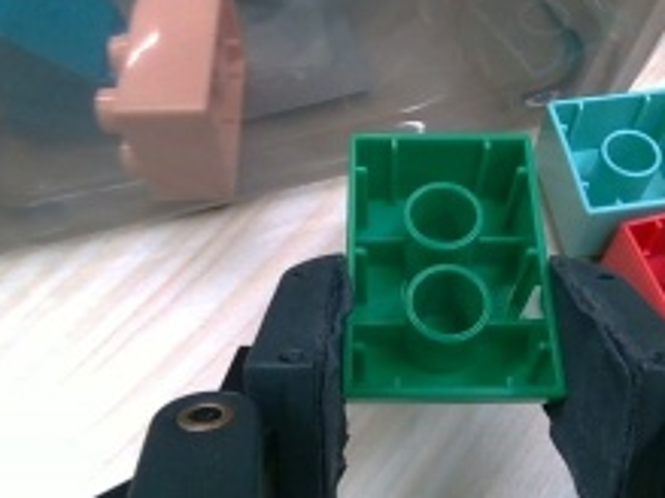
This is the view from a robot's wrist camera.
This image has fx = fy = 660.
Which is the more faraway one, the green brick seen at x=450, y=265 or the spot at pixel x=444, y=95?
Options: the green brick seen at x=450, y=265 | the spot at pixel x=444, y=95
the spot at pixel x=444, y=95
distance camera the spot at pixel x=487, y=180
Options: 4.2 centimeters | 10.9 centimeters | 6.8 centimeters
10.9 centimeters
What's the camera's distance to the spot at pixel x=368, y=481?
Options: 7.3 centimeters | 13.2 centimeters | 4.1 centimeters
13.2 centimeters
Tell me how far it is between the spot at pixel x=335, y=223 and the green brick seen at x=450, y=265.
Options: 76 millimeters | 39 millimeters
76 millimeters
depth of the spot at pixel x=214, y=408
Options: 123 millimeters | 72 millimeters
72 millimeters
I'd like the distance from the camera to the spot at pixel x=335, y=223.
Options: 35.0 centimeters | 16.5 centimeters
16.5 centimeters
